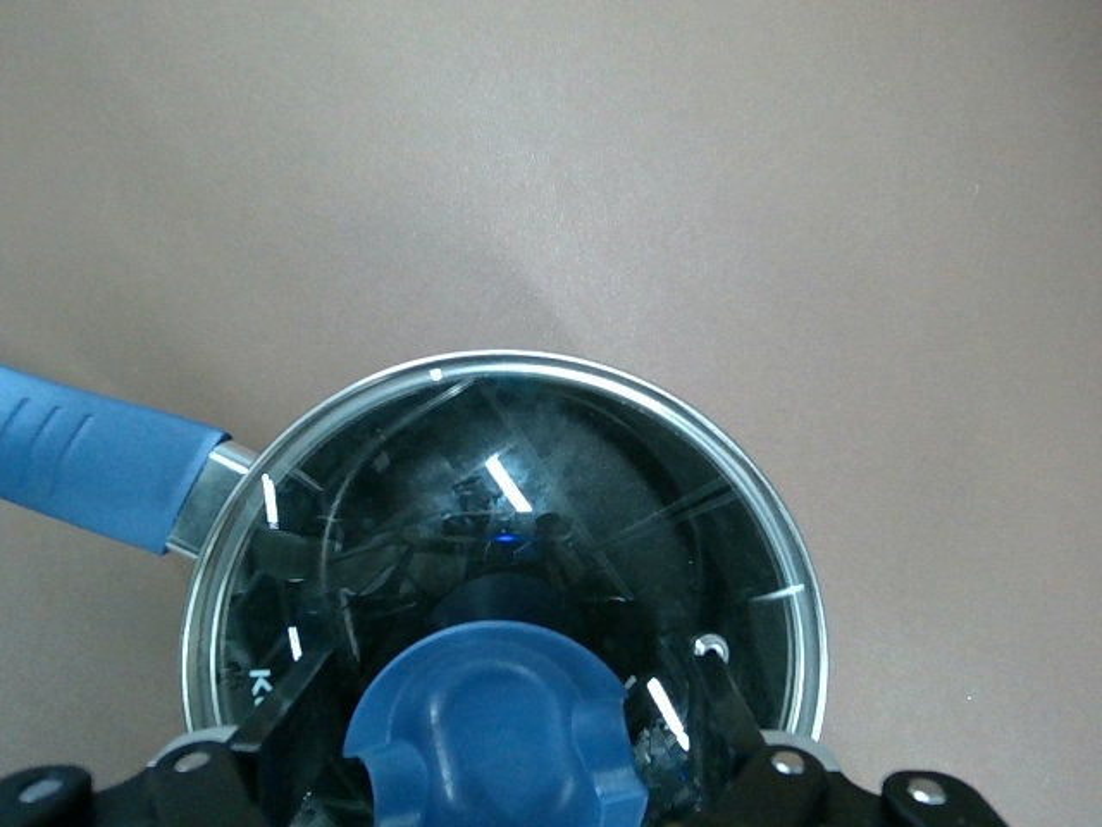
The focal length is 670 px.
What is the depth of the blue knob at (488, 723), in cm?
13.2
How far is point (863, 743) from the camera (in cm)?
26.9
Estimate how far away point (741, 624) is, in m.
0.18
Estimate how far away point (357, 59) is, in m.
0.25
